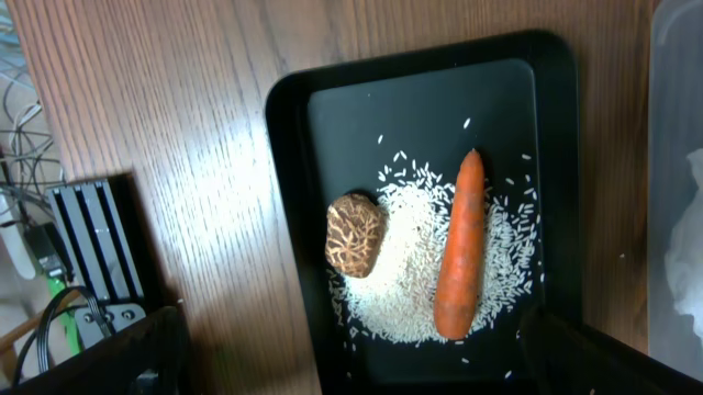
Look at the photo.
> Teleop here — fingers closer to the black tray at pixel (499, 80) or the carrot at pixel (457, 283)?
Looking at the black tray and the carrot, the one closer to the robot's fingers is the carrot.
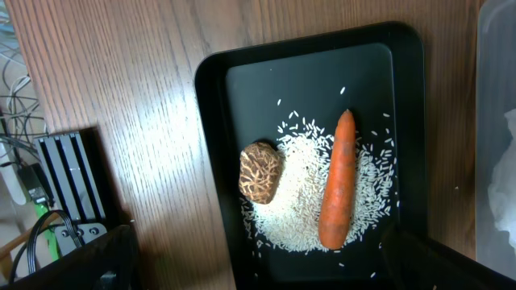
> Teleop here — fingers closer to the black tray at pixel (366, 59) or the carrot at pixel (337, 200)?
Looking at the black tray and the carrot, the one closer to the robot's fingers is the carrot.
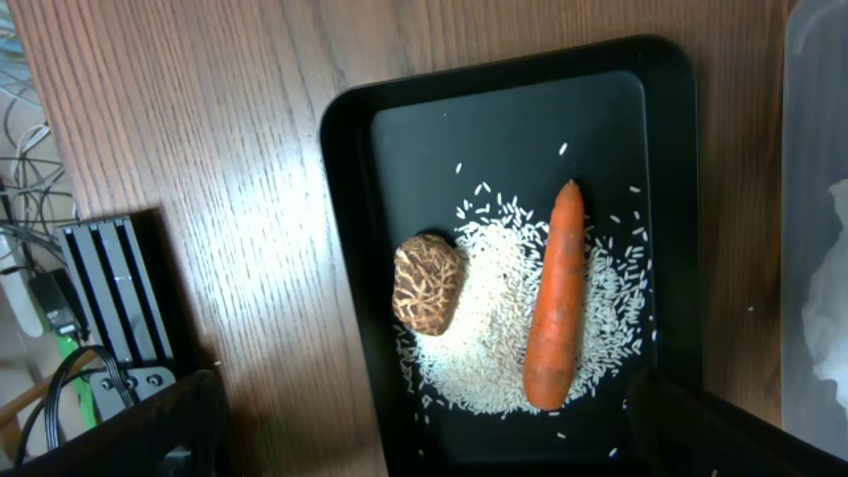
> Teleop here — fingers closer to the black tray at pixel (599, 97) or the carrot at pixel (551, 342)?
Looking at the black tray and the carrot, the one closer to the robot's fingers is the carrot.
